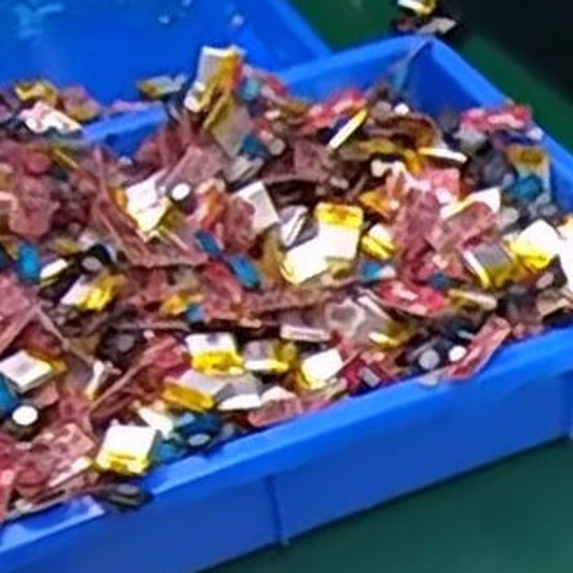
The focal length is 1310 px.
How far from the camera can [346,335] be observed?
49.4 centimetres

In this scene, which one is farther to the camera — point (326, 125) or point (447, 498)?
point (326, 125)

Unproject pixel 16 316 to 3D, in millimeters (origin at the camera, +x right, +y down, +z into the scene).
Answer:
(-99, 11, 485)

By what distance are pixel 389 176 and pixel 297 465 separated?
15.2cm

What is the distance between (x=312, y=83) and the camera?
64.6 centimetres

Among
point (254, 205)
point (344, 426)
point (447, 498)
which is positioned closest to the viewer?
point (344, 426)

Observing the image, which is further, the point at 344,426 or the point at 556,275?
the point at 556,275

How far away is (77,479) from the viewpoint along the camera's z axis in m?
0.435

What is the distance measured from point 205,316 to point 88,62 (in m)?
0.427

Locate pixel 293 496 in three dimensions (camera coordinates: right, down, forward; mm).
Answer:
(3, 75, 465)

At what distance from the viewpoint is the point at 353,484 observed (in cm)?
47.6

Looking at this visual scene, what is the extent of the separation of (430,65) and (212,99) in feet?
0.384

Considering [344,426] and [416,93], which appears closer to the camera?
[344,426]

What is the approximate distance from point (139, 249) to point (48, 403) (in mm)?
77

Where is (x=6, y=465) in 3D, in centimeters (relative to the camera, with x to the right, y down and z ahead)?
(-9.4, 6.0, 43.4)

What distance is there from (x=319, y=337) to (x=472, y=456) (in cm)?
7.5

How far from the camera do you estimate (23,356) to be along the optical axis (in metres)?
0.465

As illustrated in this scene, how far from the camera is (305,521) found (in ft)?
1.572

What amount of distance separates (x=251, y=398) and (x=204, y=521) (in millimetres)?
48

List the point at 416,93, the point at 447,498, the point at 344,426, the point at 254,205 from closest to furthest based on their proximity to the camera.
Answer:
the point at 344,426
the point at 447,498
the point at 254,205
the point at 416,93

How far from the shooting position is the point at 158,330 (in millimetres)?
490

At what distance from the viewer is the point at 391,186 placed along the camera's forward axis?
1.811ft

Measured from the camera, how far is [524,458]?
0.508 metres
